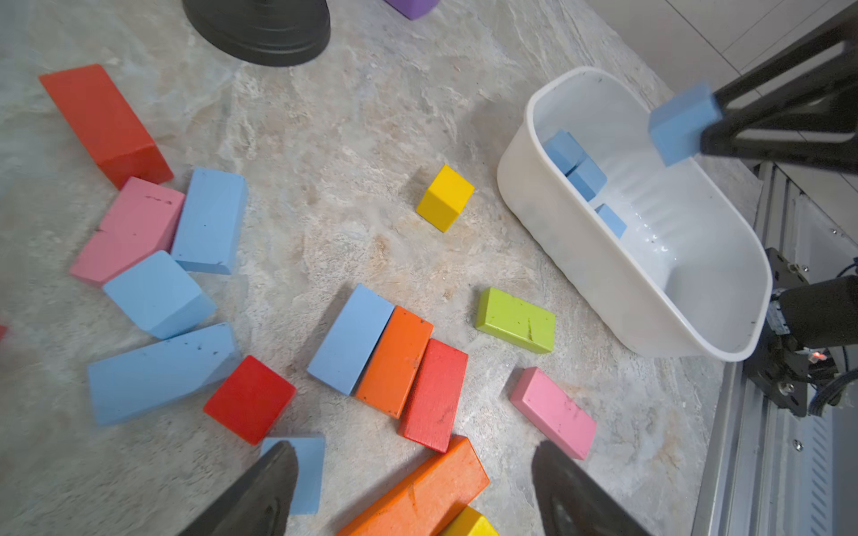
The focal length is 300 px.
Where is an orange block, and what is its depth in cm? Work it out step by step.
Location: (397, 356)
Opposite edges: (374, 352), (417, 370)
Span in the image = √((417 - 374)² + (370 - 352)²) = 47 px
Real span ≈ 2.9 cm
Distance = focal length × real span / span in the image = 300 × 2.9 / 47 = 18.5 cm
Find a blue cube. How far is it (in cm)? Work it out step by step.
Location: (680, 119)
Opposite edges: (673, 98), (699, 150)
Span in the image = √((699 - 673)² + (150 - 98)²) = 58 px
Real span ≈ 4.2 cm
Distance = focal length × real span / span in the image = 300 × 4.2 / 58 = 21.7 cm
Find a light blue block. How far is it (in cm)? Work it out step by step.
Location: (212, 213)
Opposite edges: (201, 271), (218, 171)
Span in the image = √((218 - 201)² + (271 - 171)²) = 101 px
Real span ≈ 6.0 cm
Distance = focal length × real span / span in the image = 300 × 6.0 / 101 = 17.8 cm
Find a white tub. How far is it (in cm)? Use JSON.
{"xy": [675, 285], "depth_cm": 30.9}
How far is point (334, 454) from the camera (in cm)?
17.0
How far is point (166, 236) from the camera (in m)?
0.169
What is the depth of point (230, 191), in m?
0.184
